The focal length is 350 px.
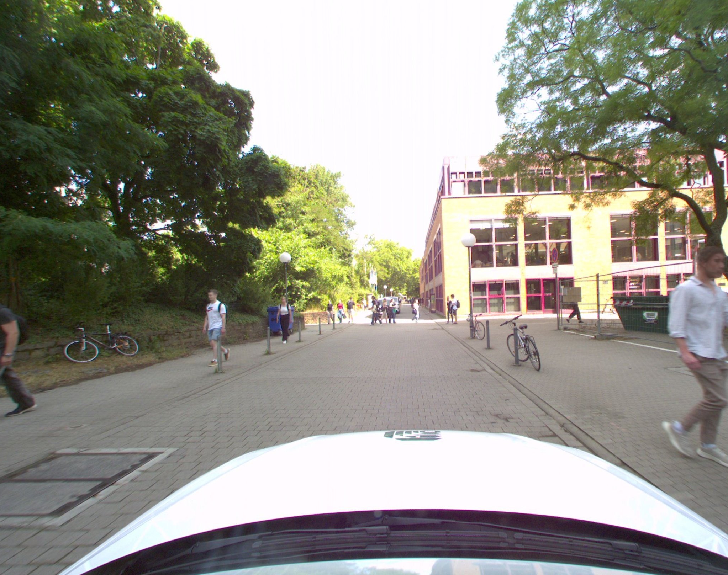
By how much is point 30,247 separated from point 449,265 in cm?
2206

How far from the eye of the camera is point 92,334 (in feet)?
31.0

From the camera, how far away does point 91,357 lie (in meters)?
9.38

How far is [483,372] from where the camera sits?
6.82 meters

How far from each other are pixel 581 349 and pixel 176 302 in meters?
13.3

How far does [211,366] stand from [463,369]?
608 centimetres

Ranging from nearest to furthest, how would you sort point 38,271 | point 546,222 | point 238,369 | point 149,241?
point 238,369, point 38,271, point 149,241, point 546,222

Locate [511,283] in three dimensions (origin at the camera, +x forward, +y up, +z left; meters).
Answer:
(28.11, 0.33, -12.71)

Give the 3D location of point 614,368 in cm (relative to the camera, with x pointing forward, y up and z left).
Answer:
(590, -152, -475)

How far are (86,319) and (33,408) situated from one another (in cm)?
482

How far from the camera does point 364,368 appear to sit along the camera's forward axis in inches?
315

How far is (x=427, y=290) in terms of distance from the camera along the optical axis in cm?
5263

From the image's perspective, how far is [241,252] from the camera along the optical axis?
13888mm

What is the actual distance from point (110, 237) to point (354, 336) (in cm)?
922

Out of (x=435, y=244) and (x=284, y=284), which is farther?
(x=435, y=244)

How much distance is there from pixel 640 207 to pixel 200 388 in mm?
16483

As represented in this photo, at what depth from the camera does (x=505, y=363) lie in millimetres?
7459

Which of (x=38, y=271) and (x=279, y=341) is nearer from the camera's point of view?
(x=38, y=271)

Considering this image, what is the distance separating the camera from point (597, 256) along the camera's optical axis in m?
24.1

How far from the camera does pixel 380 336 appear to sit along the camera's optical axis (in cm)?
1480

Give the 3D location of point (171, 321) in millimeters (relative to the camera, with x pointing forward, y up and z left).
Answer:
(12505, -1156, 6325)

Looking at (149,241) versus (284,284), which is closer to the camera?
(149,241)

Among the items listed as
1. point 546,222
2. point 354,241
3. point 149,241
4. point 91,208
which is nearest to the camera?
point 91,208
